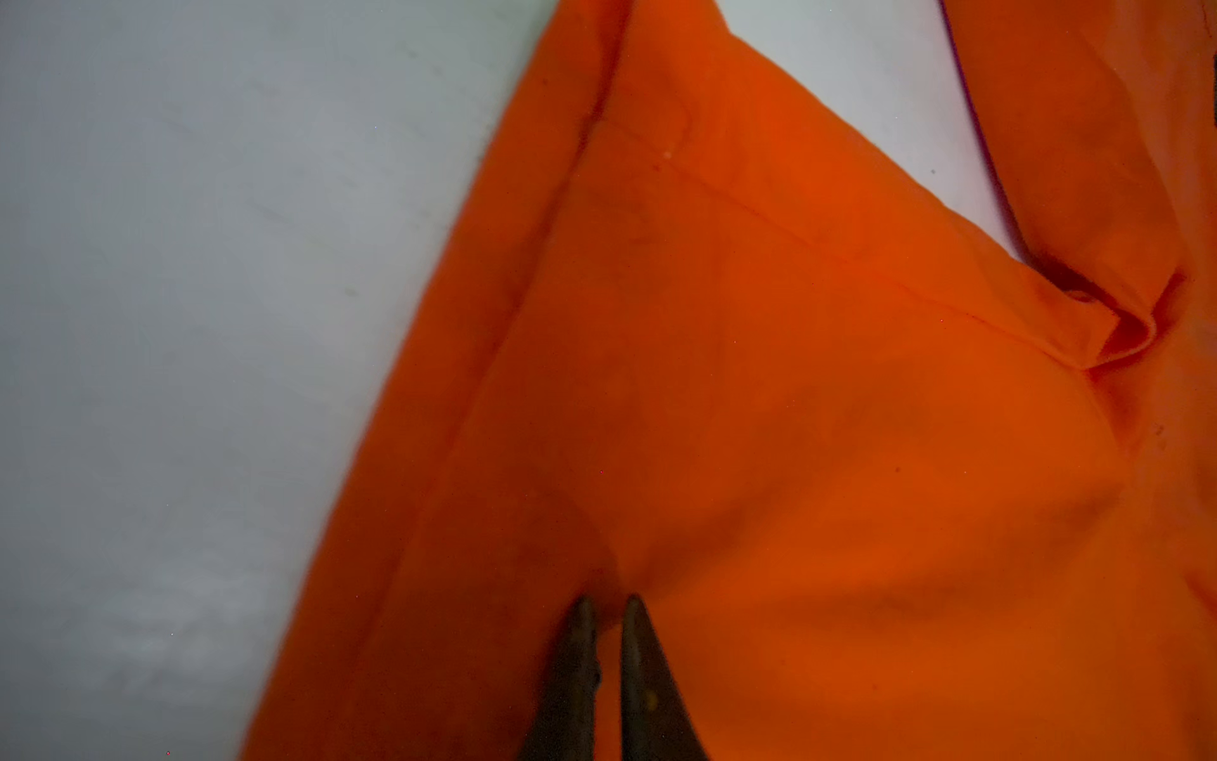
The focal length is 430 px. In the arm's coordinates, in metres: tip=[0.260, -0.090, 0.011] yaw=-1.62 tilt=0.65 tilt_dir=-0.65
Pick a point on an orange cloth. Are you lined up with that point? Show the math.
Orange cloth: at (790, 429)
Going straight down, the gripper lands at: (602, 618)
Offset right in the picture ~ 0.052 m
Offset up in the picture ~ 0.038 m
Picture right, in the arm's axes = (cos(yaw), sin(yaw)) = (cos(-1.62), sin(-1.62)) = (-0.049, -0.999)
Picture up, in the arm's axes = (-sin(yaw), cos(yaw)) = (0.999, -0.049)
Move = offset right * picture right + offset up * picture up = 0.052 * (-0.049, -0.999) + 0.038 * (0.999, -0.049) = (0.035, -0.054) m
New position = tip + move = (0.260, -0.090) + (0.035, -0.054) = (0.295, -0.144) m
Distance to move = sqrt(0.035**2 + (-0.054)**2) = 0.064 m
Lined up (within 0.02 m)? 0.064 >= 0.02, so no
